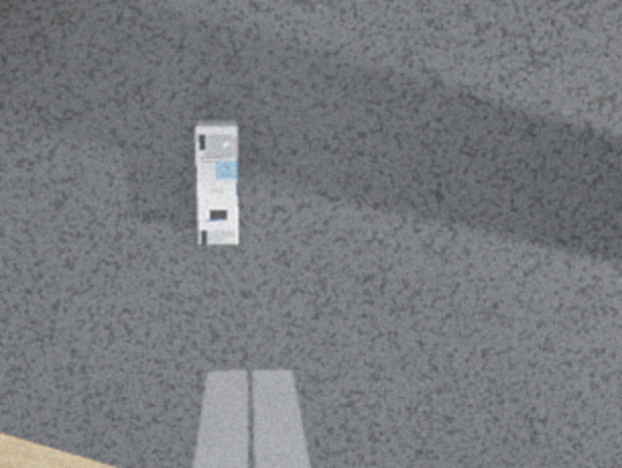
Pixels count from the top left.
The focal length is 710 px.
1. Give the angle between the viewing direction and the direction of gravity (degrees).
18 degrees
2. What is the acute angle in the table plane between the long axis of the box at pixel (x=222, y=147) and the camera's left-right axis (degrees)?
89 degrees
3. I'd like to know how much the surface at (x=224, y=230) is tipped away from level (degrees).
1 degree
